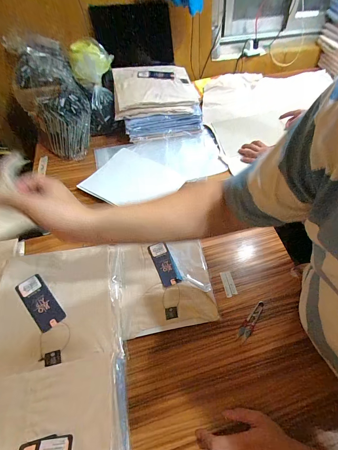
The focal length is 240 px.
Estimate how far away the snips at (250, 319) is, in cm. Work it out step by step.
Edges: (260, 301), (241, 340)
Actual size ≈ 9.7 cm
Apparent size = √((260 - 241)² + (340 - 301)²) = 43 px
Depth = focal length × actual size / apparent size = 240 × 9.7 / 43 = 54.1 cm
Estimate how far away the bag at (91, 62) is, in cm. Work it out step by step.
Edges: (91, 38), (91, 86)
Actual size ≈ 15.4 cm
Apparent size = 86 - 38 = 48 px
Depth = focal length × actual size / apparent size = 240 × 15.4 / 48 = 77.0 cm
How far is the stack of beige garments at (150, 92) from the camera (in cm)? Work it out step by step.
Edges: (114, 103), (200, 96)
Actual size ≈ 28.4 cm
Apparent size = √((200 - 114)² + (103 - 96)²) = 86 px
Depth = focal length × actual size / apparent size = 240 × 28.4 / 86 = 79.3 cm
